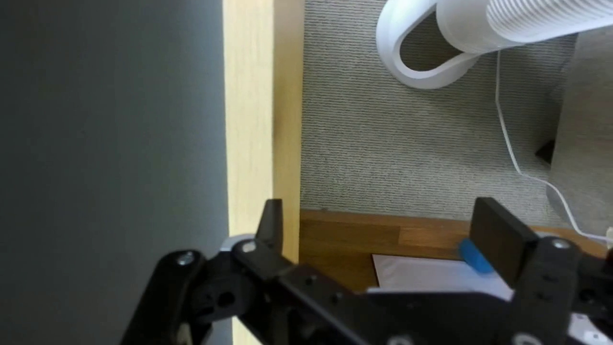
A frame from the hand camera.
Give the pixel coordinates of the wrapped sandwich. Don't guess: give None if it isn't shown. None
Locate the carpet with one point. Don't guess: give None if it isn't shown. (378, 144)
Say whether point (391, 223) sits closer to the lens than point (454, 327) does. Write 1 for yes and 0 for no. 0
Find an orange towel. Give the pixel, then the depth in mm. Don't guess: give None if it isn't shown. None
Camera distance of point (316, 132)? approximately 888 millimeters
